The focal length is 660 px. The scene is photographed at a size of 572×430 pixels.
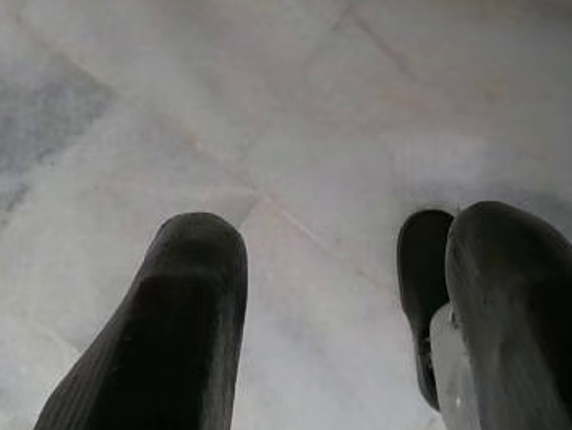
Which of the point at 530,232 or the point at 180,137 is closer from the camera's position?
the point at 530,232

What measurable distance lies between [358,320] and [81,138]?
1.094 ft

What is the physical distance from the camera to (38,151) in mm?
676

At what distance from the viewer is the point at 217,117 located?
65.1cm

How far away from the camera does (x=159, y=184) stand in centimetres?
66.3

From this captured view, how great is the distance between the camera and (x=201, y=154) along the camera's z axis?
25.80 inches

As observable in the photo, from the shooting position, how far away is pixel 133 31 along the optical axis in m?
0.655

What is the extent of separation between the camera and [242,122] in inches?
25.52

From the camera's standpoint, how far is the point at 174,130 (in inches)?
25.87

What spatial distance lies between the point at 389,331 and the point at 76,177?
13.83 inches

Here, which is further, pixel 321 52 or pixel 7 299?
pixel 7 299

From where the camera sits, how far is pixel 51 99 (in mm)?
671

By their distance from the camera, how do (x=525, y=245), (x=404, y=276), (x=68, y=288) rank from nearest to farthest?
(x=525, y=245) < (x=404, y=276) < (x=68, y=288)

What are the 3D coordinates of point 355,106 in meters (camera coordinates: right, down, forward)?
(0.068, -0.105, 0.634)

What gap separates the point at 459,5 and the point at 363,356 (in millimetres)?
355

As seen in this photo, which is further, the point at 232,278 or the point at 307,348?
the point at 307,348

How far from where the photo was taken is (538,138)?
61.7 cm

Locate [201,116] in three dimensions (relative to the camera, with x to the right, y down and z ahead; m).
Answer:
(-0.084, -0.098, 0.653)

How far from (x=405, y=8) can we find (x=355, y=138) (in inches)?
5.37

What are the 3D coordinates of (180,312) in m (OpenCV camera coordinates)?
(-0.011, 0.011, 0.072)

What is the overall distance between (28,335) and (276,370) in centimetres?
26.3

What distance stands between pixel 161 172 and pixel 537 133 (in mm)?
369

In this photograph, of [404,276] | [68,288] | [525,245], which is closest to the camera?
[525,245]
